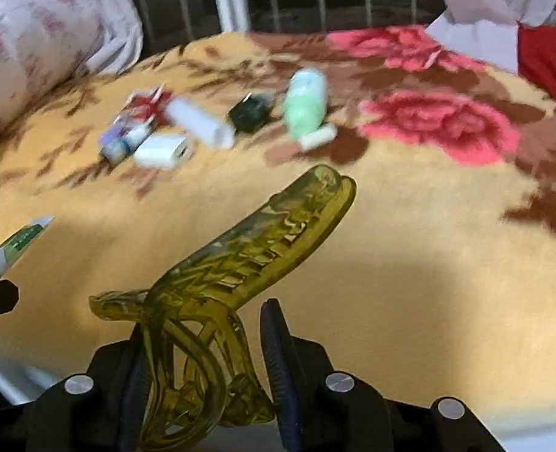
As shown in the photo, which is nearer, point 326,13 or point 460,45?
point 460,45

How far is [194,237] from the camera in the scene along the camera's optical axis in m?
0.249

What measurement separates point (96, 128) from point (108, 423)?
1.570 ft

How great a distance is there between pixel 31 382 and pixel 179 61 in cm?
62.8

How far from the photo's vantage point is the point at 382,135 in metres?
0.394

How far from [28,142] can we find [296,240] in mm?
516

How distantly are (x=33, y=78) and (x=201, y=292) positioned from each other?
630 mm

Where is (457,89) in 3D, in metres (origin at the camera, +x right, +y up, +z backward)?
(0.271, 0.194, -0.482)

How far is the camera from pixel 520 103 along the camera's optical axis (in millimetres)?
443

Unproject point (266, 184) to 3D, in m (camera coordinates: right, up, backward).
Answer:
(-0.010, 0.036, -0.331)

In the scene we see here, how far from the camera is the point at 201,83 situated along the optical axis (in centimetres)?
56.4

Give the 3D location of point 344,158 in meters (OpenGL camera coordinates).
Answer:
(0.068, 0.066, -0.369)

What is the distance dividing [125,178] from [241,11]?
1.638 feet

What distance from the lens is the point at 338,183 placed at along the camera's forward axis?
116 millimetres

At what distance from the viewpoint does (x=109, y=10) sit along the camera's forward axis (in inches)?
26.20

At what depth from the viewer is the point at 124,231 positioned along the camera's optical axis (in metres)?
0.261

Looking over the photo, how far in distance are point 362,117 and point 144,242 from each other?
0.298m

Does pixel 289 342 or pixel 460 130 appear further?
pixel 460 130

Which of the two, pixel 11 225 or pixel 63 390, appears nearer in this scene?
pixel 63 390

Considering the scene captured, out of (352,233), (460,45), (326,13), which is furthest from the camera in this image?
(326,13)

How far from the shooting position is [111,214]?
0.928ft

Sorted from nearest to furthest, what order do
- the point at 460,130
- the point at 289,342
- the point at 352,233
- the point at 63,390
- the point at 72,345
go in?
the point at 63,390 < the point at 289,342 < the point at 72,345 < the point at 352,233 < the point at 460,130

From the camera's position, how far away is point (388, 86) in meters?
0.498
